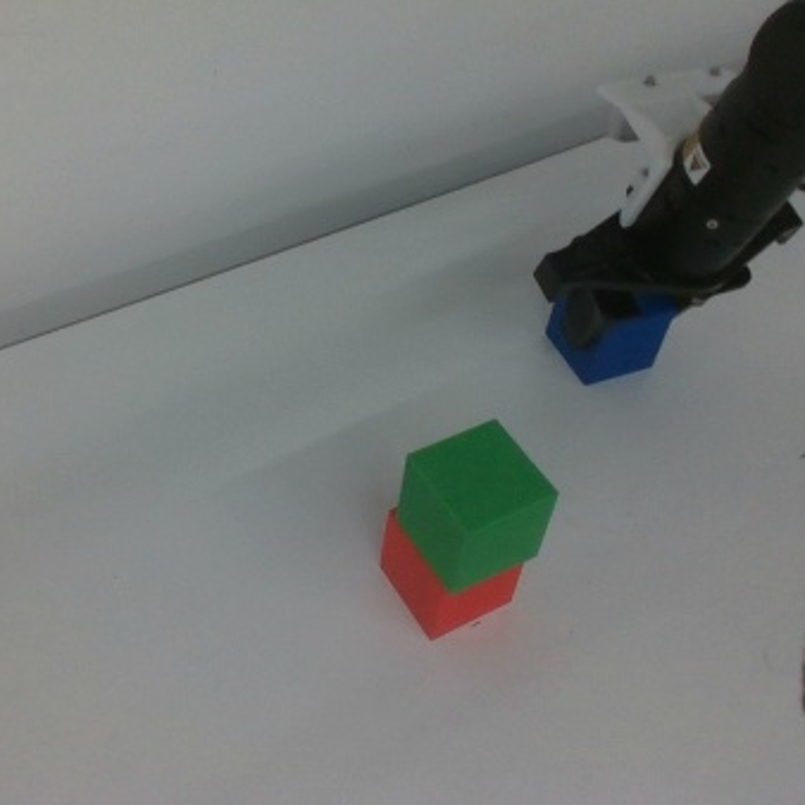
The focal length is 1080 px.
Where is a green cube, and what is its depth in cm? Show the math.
Position in the image: (475, 498)
Edges: (432, 446), (518, 563)
Size in the image = sqrt((518 - 432)^2 + (563 - 446)^2) = 145 px
Physical size ≈ 6.8 cm
Depth = focal length * physical size / size in the image = 1080 * 6.8 / 145 = 50.6 cm
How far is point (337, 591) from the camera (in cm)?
54.3
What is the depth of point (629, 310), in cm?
61.8
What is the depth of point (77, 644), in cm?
51.5
